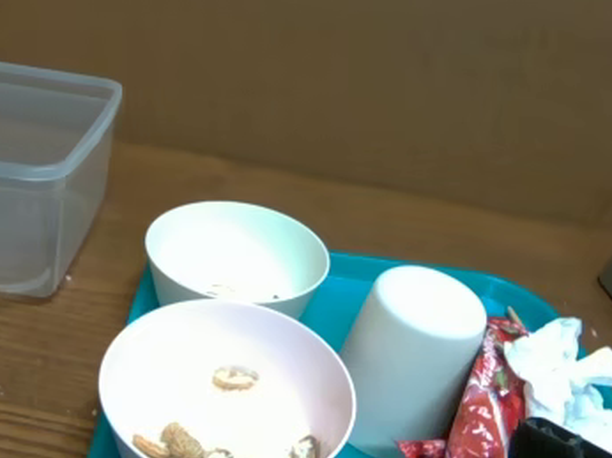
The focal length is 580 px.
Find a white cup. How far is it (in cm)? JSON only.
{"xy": [414, 342], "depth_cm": 27.7}
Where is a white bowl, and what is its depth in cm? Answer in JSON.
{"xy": [197, 335], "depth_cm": 31.1}
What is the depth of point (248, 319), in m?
0.310
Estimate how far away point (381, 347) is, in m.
0.290
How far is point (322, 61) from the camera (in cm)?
55.8
